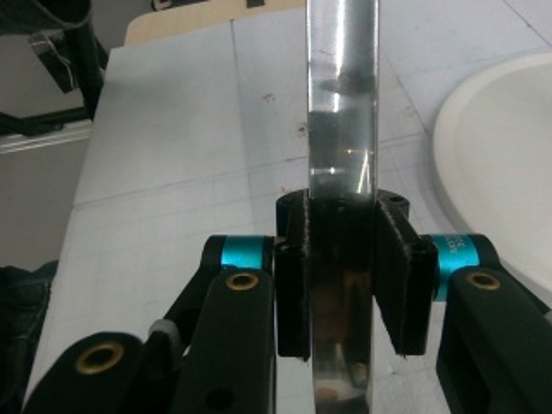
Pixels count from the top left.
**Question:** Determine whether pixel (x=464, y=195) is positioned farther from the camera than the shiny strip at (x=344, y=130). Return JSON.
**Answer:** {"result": true}

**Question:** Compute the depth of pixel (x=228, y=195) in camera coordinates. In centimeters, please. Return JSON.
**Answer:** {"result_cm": 24.6}

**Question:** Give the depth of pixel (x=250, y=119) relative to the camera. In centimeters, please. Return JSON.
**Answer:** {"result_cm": 28.7}

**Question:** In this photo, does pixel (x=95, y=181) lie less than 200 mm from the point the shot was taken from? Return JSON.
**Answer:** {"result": false}

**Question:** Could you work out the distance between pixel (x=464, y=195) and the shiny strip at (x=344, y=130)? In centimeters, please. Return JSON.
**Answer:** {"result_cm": 15.1}

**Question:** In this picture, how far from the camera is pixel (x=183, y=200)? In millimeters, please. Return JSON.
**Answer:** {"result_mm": 250}

